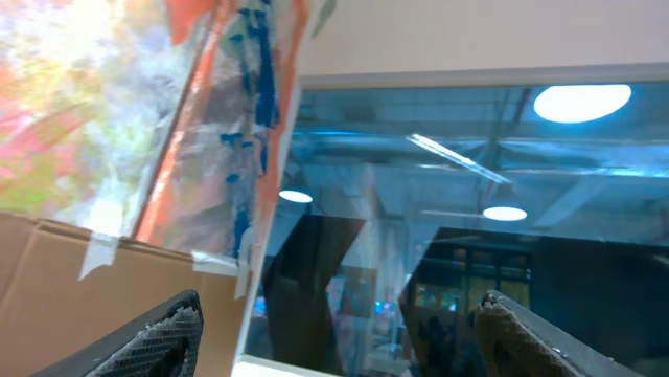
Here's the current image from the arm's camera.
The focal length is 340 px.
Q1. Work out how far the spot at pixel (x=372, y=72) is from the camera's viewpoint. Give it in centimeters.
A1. approx. 112.5 cm

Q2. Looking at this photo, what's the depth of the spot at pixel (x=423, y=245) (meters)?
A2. approx. 0.933 m

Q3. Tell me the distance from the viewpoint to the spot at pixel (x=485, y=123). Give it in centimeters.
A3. approx. 101.8 cm

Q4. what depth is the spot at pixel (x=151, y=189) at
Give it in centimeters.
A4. approx. 63.2 cm

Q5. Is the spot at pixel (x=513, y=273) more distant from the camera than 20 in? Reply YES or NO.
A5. YES

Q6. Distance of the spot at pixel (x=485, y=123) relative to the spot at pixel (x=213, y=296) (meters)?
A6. approx. 0.896 m

